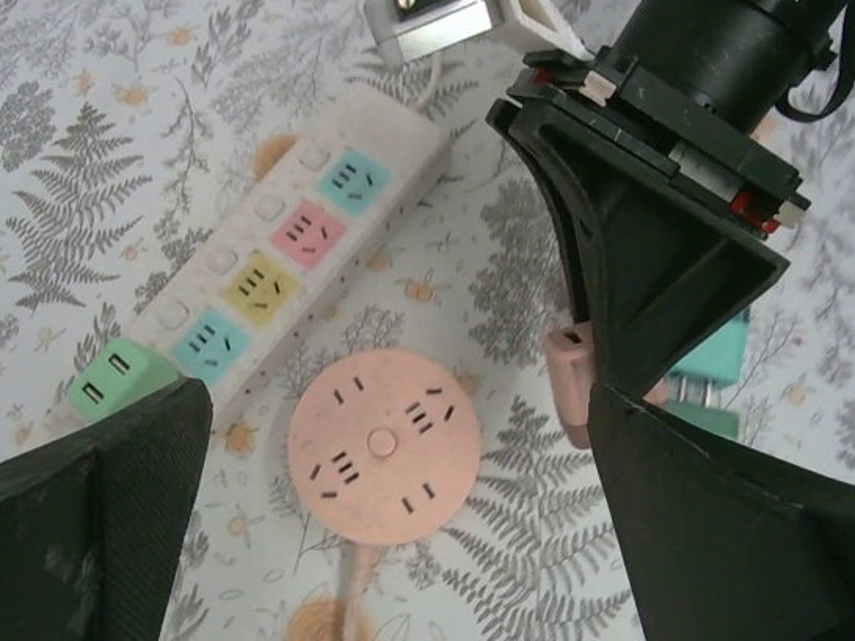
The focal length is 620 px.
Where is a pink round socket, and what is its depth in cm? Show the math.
Location: (385, 431)
Endpoints: (385, 350), (385, 544)
Apparent span = 544 − 350 = 194 px
Real span ≈ 9.9 cm
Depth = focal length × real span ÷ apparent span = 620 × 9.9 ÷ 194 = 31.6 cm
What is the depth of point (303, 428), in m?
0.32
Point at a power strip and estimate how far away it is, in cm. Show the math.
Location: (245, 300)
Endpoints: (205, 245), (305, 335)
Apparent span = √((305 − 205)² + (335 − 245)²) = 135 px
Real span ≈ 8.1 cm
Depth = focal length × real span ÷ apparent span = 620 × 8.1 ÷ 135 = 37.2 cm
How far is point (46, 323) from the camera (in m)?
0.39
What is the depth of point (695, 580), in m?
0.09
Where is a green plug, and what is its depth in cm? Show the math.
Location: (126, 370)
Endpoints: (71, 399), (156, 354)
Apparent span = √((156 − 71)² + (399 − 354)²) = 96 px
Real span ≈ 4.4 cm
Depth = focal length × real span ÷ apparent span = 620 × 4.4 ÷ 96 = 28.4 cm
